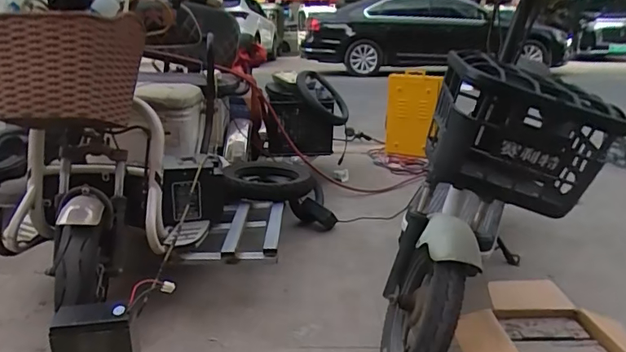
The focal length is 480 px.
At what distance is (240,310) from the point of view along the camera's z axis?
4.586 feet

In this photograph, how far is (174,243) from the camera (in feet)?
4.406

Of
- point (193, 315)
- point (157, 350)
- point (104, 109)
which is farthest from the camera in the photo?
point (193, 315)

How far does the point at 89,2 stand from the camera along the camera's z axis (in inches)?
41.08

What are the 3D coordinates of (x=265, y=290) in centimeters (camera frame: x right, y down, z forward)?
(-15.1, 36.3, 150.8)

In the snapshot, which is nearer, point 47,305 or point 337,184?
point 47,305

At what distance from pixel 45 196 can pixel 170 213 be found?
0.353 m

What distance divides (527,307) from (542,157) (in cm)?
47.2

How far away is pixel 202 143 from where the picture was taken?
1.715 m

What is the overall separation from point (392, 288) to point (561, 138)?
478 millimetres

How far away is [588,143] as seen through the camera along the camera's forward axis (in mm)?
914

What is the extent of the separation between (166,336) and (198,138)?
69.7 centimetres

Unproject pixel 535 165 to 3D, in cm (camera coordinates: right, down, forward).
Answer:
(39.2, -1.8, 84.9)

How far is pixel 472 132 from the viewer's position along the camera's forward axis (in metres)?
0.919

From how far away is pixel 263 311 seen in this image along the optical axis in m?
1.392

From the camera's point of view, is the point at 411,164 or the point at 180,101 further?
the point at 411,164

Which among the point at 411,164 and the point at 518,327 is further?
the point at 411,164

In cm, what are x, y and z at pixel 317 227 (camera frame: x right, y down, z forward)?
(1.8, 21.8, 201.1)

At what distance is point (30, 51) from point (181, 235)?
636 mm

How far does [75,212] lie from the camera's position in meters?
1.199

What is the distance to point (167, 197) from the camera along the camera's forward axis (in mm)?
1471

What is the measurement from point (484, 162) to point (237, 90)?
1.577 meters

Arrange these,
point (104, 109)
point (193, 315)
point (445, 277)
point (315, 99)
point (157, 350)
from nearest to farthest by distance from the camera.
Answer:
point (445, 277), point (104, 109), point (157, 350), point (193, 315), point (315, 99)
